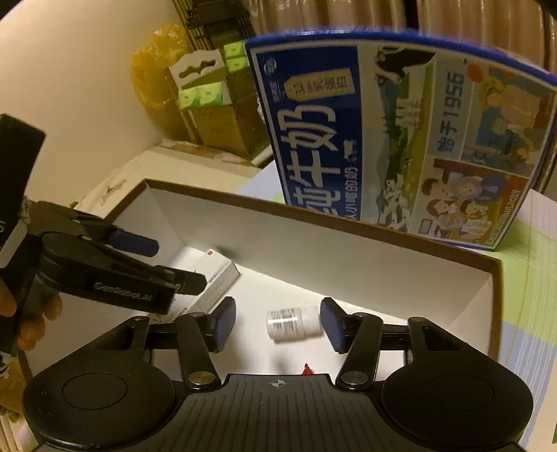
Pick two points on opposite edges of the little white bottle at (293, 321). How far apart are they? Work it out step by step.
Actual size ≈ 3.0 cm
Opposite edges: (292, 307), (295, 340)
Apparent size = √((295 - 292)² + (340 - 307)²) = 33 px
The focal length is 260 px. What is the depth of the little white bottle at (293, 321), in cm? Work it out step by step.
Depth = focal length × actual size / apparent size = 260 × 3.0 / 33 = 23.6 cm
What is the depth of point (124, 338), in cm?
7.3
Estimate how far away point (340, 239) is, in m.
0.18
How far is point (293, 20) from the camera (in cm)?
110.3
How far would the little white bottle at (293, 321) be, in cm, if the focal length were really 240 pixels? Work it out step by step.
Depth = focal length × actual size / apparent size = 240 × 3.0 / 33 = 21.8 cm
